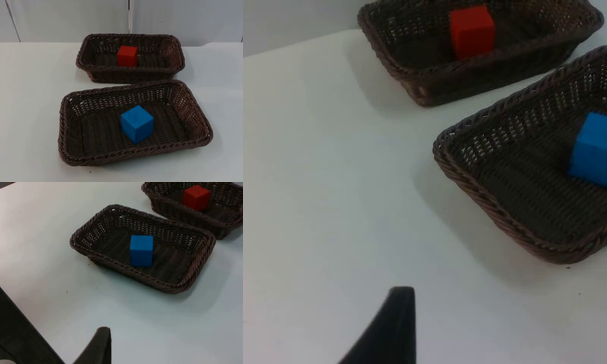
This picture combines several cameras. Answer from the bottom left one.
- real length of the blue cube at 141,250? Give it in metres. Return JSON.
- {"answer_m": 0.069}
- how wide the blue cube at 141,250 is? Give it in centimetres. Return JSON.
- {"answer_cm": 4.9}
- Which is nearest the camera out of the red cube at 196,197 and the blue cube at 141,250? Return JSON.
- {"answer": "blue cube"}
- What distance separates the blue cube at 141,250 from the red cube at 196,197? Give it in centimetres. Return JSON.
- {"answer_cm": 24.3}
